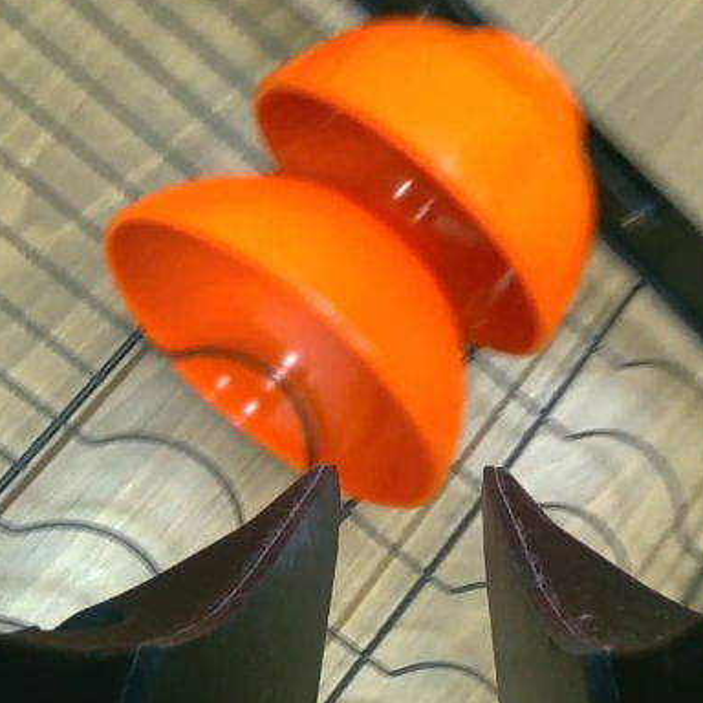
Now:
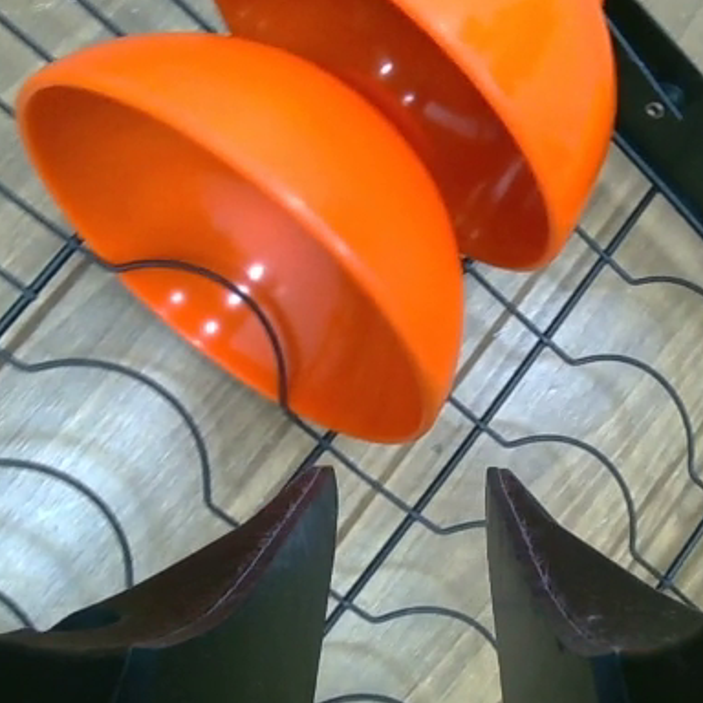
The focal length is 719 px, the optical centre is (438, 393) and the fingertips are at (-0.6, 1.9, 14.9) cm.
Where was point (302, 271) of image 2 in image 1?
[327, 359]
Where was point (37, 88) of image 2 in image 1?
[122, 221]
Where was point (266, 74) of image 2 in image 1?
[304, 205]
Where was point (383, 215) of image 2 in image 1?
[397, 313]
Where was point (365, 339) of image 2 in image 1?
[379, 415]
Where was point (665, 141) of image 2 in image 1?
[645, 244]
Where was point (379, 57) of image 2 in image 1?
[393, 185]
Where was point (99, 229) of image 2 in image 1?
[161, 326]
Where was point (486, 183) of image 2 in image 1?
[487, 283]
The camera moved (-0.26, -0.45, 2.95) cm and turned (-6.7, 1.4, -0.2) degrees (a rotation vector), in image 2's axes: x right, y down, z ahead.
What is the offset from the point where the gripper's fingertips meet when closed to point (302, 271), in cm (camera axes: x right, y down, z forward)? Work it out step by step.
In image 1: (327, 359)
Lens distortion: small
With the camera's turn undone = (327, 359) rotated by (6.7, -1.4, 0.2) degrees = (308, 273)
Parallax in x = 308 − 302 = 6 px, too small to triangulate
Depth ≈ 20.0 cm
Right of the camera = (x − centre x) × depth ÷ focal length = (302 − 438) × 20.0 ÷ 719 = -3.8 cm
Down from the camera = (y − centre y) × depth ÷ focal length = (271 − 393) × 20.0 ÷ 719 = -3.4 cm
Offset = (right, down, depth) − fingertips = (-3.8, -3.4, 20.0) − (-0.6, 1.9, 14.9) = (-3.2, -5.3, 5.1) cm
If I closed now, would that point be between the fingertips? no
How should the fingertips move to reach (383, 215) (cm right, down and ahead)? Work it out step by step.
In image 1: (397, 313)
Lens distortion: small, but the point shifts too little to triangulate reliably
Depth ≈ 13.2 cm
Right of the camera = (x − centre x) × depth ÷ focal length = (383 − 438) × 13.2 ÷ 719 = -1.0 cm
Down from the camera = (y − centre y) × depth ÷ focal length = (215 − 393) × 13.2 ÷ 719 = -3.3 cm
Offset = (right, down, depth) − fingertips = (-1.0, -3.3, 13.2) − (-0.6, 1.9, 14.9) = (-0.4, -5.2, -1.7) cm
If I closed now, would that point be between the fingertips? no
